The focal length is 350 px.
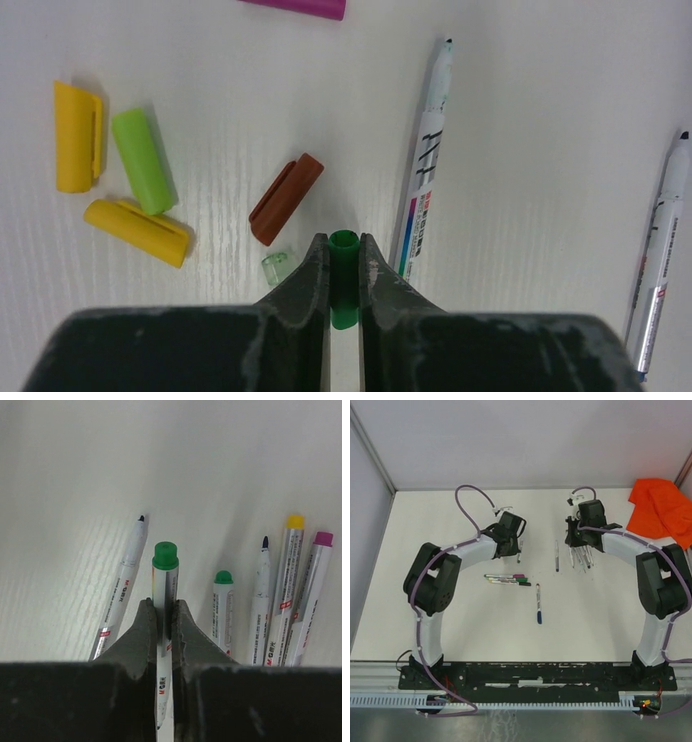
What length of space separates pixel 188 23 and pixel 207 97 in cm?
2.9

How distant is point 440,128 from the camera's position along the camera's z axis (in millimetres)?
156

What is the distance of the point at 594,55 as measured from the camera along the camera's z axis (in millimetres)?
159

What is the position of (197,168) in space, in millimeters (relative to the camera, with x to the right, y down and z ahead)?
(-65, -12, 149)

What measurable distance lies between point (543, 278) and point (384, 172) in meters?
0.099

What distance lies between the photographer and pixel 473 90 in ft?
0.511

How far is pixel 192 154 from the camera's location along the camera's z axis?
0.484 feet

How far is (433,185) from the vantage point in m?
0.162

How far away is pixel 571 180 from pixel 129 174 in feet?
0.647

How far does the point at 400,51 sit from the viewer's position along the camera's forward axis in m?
0.149

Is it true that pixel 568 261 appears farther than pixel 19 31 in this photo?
Yes

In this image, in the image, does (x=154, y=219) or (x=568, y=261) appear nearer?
(x=154, y=219)

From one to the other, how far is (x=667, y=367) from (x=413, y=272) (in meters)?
0.162

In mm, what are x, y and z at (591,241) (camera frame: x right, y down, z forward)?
(121, 22, 177)

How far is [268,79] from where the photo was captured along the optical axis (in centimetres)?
14.6

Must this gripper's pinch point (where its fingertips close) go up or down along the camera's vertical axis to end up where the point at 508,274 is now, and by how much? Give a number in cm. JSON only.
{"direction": "down", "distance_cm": 2.0}

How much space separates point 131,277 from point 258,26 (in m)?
0.120

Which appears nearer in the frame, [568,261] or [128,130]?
[128,130]

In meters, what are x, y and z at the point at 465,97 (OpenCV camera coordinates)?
(0.050, -0.044, 0.156)

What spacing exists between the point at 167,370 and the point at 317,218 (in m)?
0.128

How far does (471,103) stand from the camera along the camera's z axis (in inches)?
6.17

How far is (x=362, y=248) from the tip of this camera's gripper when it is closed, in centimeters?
3.0

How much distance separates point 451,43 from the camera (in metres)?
0.151

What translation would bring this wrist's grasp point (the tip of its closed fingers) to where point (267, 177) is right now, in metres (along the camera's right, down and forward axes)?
(-0.035, -0.027, 0.004)

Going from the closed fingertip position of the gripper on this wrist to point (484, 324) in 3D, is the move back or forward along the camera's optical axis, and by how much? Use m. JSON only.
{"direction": "back", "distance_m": 0.116}
